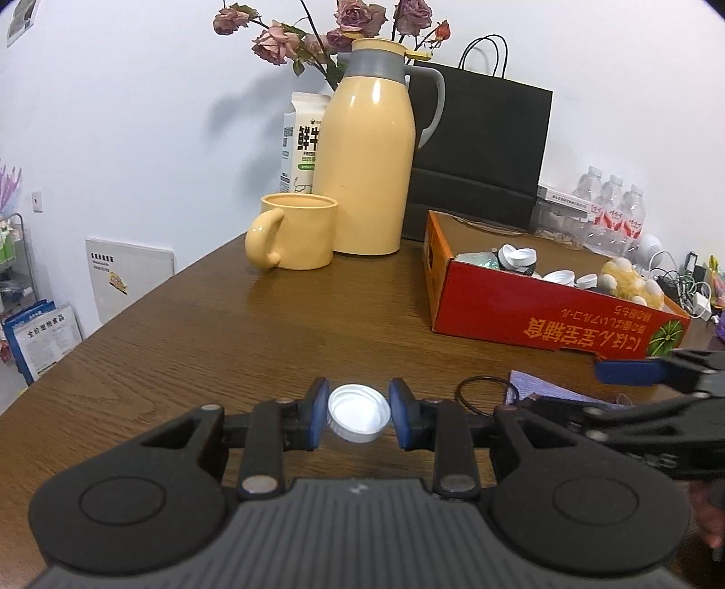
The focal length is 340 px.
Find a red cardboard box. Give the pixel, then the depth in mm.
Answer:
(543, 312), 276 mm

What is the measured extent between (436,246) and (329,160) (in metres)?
0.194

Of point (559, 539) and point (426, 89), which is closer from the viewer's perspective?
point (559, 539)

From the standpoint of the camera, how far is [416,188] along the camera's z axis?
55.8 centimetres

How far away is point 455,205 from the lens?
21.99 inches

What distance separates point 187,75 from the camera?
2.010 feet

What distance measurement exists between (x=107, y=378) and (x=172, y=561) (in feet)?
0.706

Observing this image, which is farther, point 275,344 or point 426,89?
point 426,89

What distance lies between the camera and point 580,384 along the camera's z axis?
9.77 inches

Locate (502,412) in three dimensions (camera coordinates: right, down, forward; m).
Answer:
(0.044, 0.034, 0.095)

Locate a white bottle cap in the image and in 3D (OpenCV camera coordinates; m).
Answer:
(358, 417), at (-0.001, 0.047, 0.133)

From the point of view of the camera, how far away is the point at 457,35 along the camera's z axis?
19.97 inches

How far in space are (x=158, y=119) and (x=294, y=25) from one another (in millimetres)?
420

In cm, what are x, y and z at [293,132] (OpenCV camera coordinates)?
(-10.6, -27.0, 48.2)

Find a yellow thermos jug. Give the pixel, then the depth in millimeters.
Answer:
(367, 150), 404 millimeters

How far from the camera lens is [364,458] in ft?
0.566

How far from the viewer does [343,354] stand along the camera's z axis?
25.9cm

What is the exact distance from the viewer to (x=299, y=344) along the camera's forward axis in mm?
263

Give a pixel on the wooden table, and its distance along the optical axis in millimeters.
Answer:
(226, 326), 271 millimeters

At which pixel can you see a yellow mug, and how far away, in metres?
(295, 231), 0.372 metres

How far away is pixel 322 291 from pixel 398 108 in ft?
0.881

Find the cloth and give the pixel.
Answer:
(557, 392)

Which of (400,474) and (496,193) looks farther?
(496,193)
